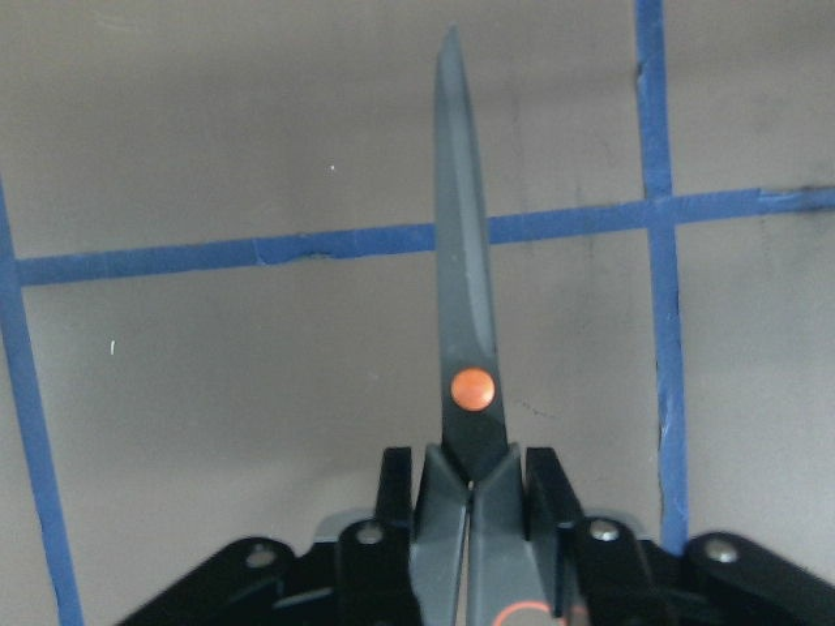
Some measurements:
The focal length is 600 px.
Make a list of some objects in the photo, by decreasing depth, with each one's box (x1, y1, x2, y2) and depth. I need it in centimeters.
blue tape: [0, 189, 84, 626]; 22.3 cm
blue tape: [648, 214, 689, 553]; 22.3 cm
blue tape: [17, 188, 835, 287]; 22.2 cm
blue tape: [635, 0, 672, 198]; 21.6 cm

